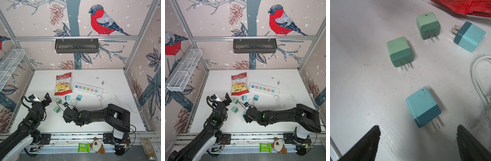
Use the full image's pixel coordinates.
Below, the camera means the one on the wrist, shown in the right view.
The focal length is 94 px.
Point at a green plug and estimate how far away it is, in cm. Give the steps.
Position in the image: (400, 52)
Endpoints: (389, 56), (410, 48)
Span in pixels = sqrt((410 - 389)^2 + (56 - 48)^2) = 22 px
Real span ≈ 4.1 cm
Distance = focal length * real span / span in pixels = 94 * 4.1 / 22 = 17.5 cm
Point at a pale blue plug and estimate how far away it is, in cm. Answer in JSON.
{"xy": [469, 36], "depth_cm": 17.7}
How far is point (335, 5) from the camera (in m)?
0.270
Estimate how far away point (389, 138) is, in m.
0.149
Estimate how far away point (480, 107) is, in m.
0.158
